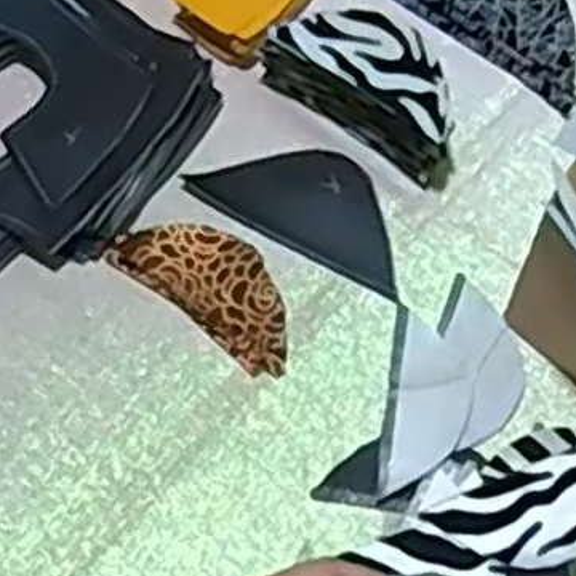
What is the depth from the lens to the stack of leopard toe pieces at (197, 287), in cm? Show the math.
Opposite edges: (117, 238), (284, 371)
True size across the view ≈ 11.4 cm
Size in pixels = √((284 − 117)² + (371 − 238)²) = 213 px
Focal length ≈ 1150 px
Distance from the camera = focal length × true size / size in pixels = 1150 × 11.4 / 213 = 61.5 cm
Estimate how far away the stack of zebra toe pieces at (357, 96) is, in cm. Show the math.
Opposite edges: (264, 44), (452, 170)
True size across the view ≈ 12.9 cm
Size in pixels = √((452 − 264)² + (170 − 44)²) = 226 px
Distance from the camera = focal length × true size / size in pixels = 1150 × 12.9 / 226 = 65.6 cm
